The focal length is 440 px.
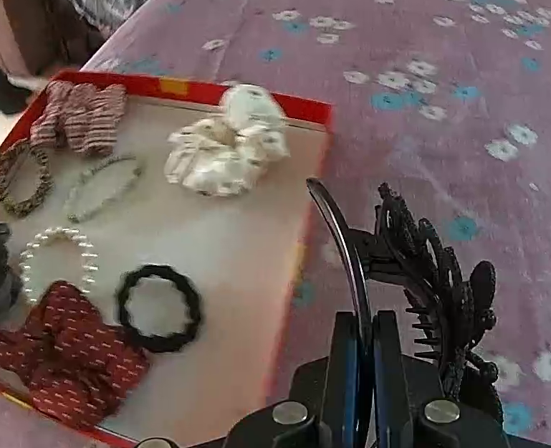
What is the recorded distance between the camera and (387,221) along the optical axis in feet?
0.448

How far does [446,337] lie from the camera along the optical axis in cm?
11.5

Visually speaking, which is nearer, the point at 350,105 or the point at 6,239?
the point at 6,239

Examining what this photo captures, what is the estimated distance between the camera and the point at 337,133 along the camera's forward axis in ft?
1.144

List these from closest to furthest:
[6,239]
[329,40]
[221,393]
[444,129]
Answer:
[221,393] < [6,239] < [444,129] < [329,40]

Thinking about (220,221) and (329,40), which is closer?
(220,221)

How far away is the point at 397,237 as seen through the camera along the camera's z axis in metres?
0.126

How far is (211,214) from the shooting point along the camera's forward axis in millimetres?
306

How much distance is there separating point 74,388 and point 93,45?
174.1 centimetres

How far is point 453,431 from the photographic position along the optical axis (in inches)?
2.66

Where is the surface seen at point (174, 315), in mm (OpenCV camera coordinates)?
(-64, 56, 268)

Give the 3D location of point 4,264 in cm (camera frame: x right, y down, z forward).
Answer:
(-18.6, 2.8, 25.7)

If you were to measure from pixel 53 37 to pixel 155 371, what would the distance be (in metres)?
1.928

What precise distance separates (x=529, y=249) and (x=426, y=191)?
0.089 meters

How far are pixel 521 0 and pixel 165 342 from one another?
584mm

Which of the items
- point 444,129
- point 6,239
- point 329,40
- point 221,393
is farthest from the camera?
point 329,40

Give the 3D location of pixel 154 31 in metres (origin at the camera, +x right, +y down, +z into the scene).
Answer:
(-0.144, -0.210, 0.448)

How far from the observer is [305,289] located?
278 millimetres

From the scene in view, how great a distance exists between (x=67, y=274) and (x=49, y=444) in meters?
0.115

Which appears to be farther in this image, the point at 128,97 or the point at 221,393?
the point at 128,97

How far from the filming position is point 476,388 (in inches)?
4.60

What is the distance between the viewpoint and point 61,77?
36.4 cm

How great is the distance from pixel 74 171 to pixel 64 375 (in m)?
0.170
